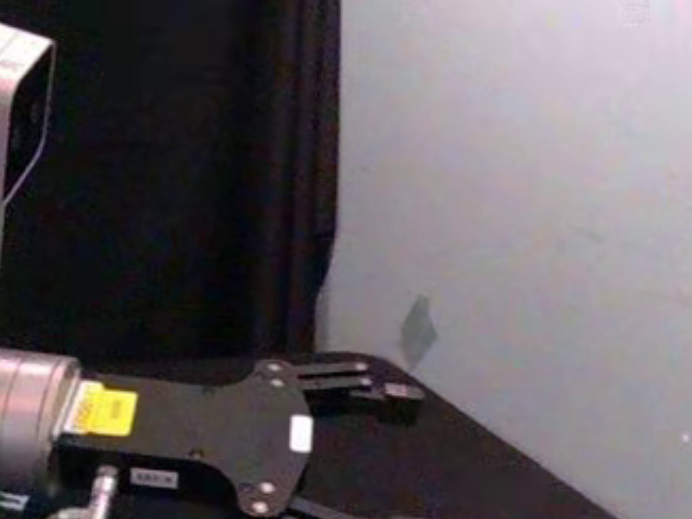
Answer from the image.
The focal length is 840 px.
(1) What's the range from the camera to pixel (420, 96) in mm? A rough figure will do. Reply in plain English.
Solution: Around 800 mm.
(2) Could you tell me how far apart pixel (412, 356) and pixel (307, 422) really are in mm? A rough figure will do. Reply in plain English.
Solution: ~491 mm
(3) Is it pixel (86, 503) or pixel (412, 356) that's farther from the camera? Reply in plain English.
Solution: It's pixel (412, 356).
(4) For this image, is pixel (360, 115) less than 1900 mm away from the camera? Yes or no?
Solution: Yes.
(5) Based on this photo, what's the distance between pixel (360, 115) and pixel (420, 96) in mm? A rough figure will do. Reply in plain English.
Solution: About 123 mm, straight-line.
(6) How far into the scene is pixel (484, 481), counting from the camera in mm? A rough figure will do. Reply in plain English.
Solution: Approximately 601 mm.
